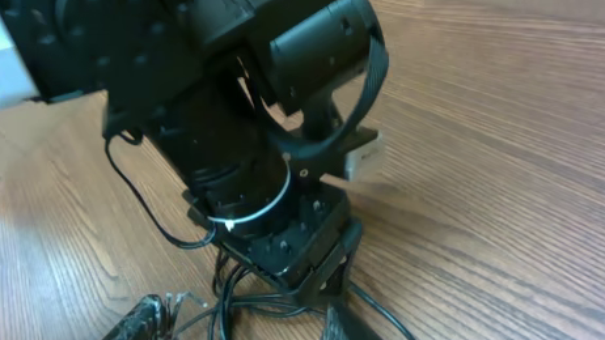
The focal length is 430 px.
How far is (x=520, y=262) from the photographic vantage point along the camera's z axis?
1.130ft

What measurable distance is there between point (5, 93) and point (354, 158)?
20.3cm

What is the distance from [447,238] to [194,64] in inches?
11.19

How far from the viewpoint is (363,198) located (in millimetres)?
432

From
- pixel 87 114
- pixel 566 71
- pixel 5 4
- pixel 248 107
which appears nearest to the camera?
pixel 5 4

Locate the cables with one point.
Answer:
[259,310]

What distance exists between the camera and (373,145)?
30.2 centimetres

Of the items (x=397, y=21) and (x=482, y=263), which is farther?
(x=397, y=21)

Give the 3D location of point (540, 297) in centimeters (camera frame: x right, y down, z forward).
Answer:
(16.9, 9.2, 32.6)

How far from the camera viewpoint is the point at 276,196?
0.243m

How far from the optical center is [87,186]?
639 mm

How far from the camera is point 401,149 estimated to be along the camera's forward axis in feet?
1.475

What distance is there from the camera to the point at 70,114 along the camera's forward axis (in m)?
0.816

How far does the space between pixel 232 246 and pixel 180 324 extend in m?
0.212

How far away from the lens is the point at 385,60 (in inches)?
8.36

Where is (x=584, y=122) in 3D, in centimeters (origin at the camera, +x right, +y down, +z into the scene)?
(24.1, -4.1, 39.3)

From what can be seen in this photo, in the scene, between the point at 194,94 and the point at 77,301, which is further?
the point at 77,301

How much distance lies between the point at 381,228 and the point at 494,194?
99mm
